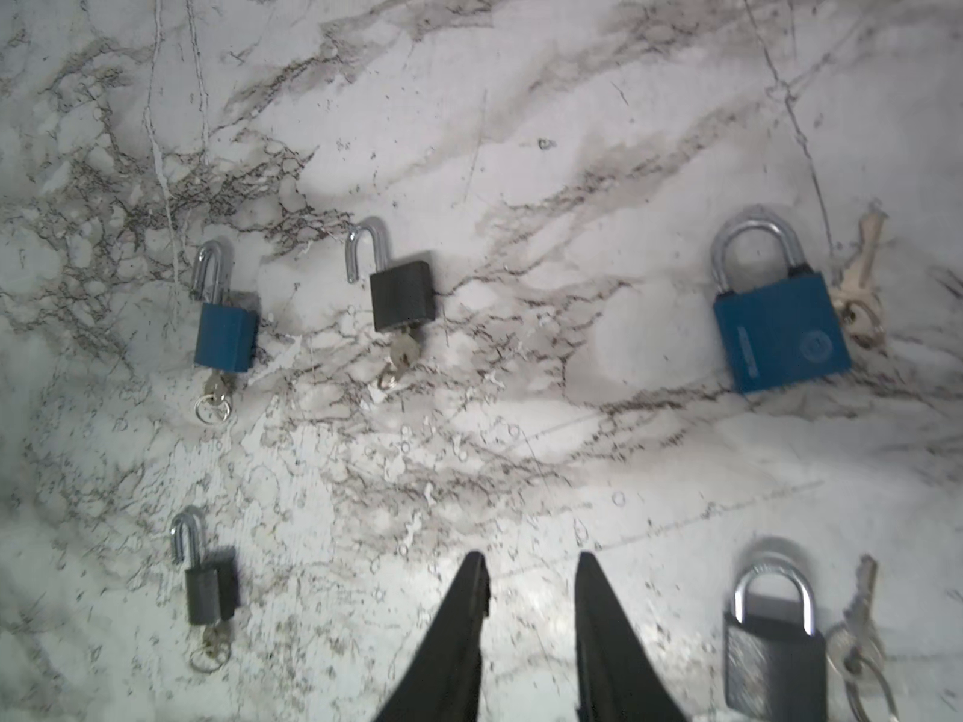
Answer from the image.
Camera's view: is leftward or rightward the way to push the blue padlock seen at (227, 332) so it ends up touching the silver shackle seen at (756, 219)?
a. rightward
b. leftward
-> a
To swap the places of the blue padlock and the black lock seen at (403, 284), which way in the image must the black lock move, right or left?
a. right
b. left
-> b
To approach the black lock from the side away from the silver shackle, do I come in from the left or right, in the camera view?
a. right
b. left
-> b
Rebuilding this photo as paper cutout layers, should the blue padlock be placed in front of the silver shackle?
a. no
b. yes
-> a
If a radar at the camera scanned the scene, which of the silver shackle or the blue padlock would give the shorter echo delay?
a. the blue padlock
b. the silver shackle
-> b
